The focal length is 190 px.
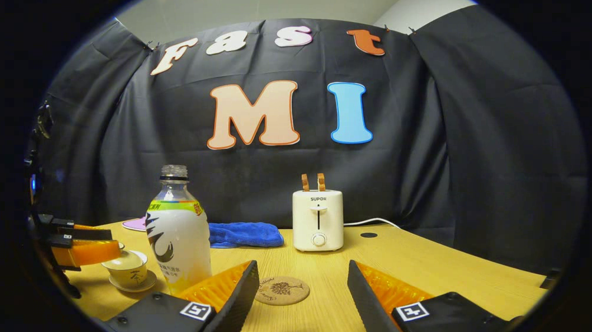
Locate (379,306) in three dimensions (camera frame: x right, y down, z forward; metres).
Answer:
(0.045, 0.086, 0.068)

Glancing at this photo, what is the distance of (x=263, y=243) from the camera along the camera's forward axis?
47.2cm

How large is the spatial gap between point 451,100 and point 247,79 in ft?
3.22

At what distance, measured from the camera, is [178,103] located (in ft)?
2.41

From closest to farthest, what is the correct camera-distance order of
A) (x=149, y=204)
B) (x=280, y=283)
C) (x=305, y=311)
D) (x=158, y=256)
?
(x=158, y=256)
(x=305, y=311)
(x=280, y=283)
(x=149, y=204)

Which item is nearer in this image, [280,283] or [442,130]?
[280,283]

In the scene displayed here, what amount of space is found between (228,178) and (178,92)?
570 millimetres

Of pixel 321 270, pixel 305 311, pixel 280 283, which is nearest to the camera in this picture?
pixel 305 311

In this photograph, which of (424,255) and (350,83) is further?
(350,83)

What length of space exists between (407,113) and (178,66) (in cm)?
121.5

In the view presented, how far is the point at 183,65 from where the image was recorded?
2.501 ft

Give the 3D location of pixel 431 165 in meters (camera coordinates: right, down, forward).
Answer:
(0.621, -0.020, 0.707)

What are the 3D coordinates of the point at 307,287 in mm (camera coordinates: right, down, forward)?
(16, 230, 254)

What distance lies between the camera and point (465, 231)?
0.55 meters

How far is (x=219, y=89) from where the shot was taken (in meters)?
0.73

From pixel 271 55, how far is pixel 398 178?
0.87 metres

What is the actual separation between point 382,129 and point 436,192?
1.375 ft

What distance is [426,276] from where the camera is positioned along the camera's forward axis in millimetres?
232

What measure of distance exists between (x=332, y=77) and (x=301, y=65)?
0.16 m

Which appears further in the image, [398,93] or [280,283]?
[398,93]

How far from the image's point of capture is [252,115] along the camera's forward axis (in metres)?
0.73

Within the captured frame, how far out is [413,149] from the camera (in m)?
0.73

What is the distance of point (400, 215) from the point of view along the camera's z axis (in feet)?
2.31
